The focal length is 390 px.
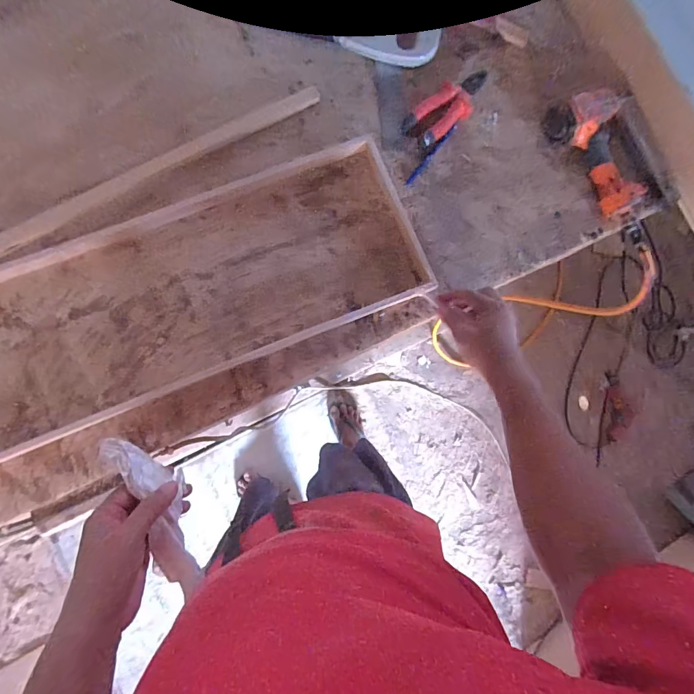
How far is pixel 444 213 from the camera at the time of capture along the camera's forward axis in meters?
0.608

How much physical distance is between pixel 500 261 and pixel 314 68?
1.345 ft

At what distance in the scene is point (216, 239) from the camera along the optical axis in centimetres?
55.1

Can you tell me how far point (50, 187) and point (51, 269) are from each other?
0.362 feet

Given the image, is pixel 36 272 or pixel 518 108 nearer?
pixel 36 272

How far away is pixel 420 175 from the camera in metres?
0.608

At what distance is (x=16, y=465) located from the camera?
49.3cm

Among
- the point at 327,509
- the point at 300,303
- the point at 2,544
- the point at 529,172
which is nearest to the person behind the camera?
the point at 327,509

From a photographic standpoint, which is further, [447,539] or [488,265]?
[447,539]

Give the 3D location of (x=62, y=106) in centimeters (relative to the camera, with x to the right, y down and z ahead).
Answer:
(-38.6, -32.6, 52.8)

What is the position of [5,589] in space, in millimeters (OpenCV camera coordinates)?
(-997, 707, 1138)

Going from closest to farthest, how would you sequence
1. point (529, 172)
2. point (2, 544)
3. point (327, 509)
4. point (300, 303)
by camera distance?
1. point (327, 509)
2. point (300, 303)
3. point (529, 172)
4. point (2, 544)

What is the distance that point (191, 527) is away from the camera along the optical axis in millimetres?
1213

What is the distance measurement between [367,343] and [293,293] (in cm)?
13.0

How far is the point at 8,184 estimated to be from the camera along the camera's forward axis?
0.515 m

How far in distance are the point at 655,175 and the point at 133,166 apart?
78.5 cm

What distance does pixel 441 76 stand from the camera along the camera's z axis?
604 millimetres

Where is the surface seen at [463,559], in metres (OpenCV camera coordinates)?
(0.396, 0.718, 1.320)

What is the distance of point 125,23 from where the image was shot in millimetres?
561

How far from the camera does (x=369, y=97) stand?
60.6cm

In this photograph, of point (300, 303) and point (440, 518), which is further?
point (440, 518)

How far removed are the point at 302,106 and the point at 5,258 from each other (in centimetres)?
45.9

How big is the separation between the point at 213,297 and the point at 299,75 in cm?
36.2
